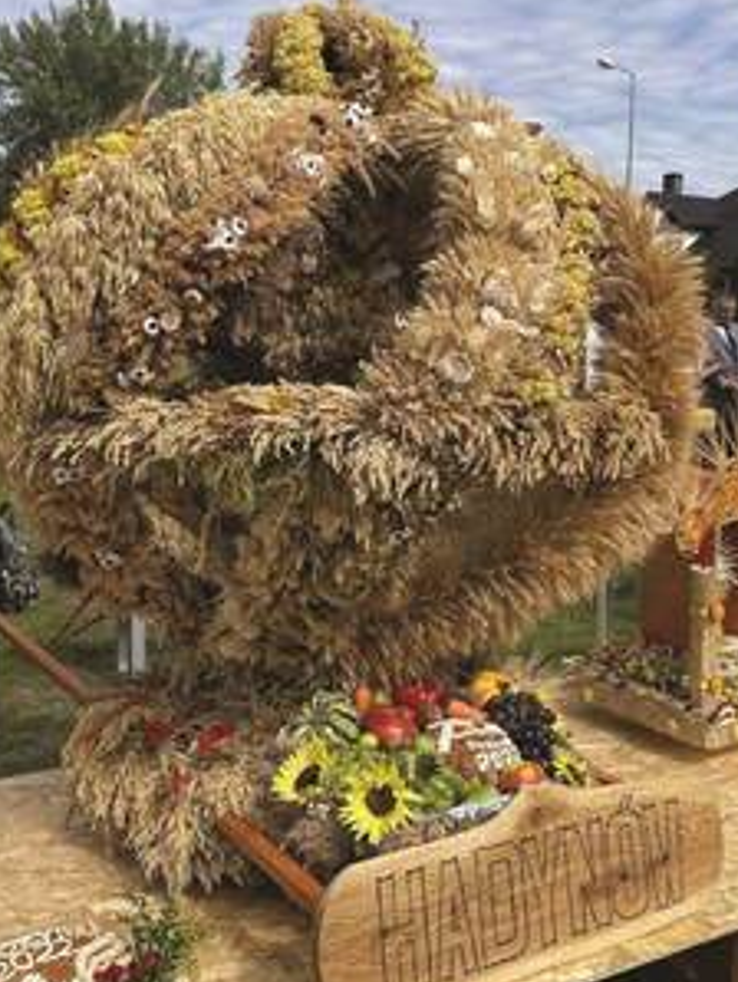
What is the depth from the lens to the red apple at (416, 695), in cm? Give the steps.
Edges: (394, 691), (444, 701)
Actual size across the line of sight ~ 10.9 cm
Apparent size = sqrt((444 - 394)**2 + (701 - 691)**2) = 51 px
Focal length ~ 1170 px
Distance from the camera = focal length * actual size / apparent size = 1170 * 10.9 / 51 = 250.1 cm
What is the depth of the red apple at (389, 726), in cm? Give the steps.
Edges: (362, 726), (416, 726)
Actual size across the line of sight ~ 10.7 cm
Apparent size = 416 - 362 = 54 px
Distance from the camera = focal length * actual size / apparent size = 1170 * 10.7 / 54 = 231.8 cm
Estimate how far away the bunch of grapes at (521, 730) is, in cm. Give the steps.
Edges: (491, 697), (550, 768)
Actual size across the line of sight ~ 19.9 cm
Apparent size = sqrt((550 - 491)**2 + (768 - 697)**2) = 92 px
Distance from the camera = focal length * actual size / apparent size = 1170 * 19.9 / 92 = 253.1 cm
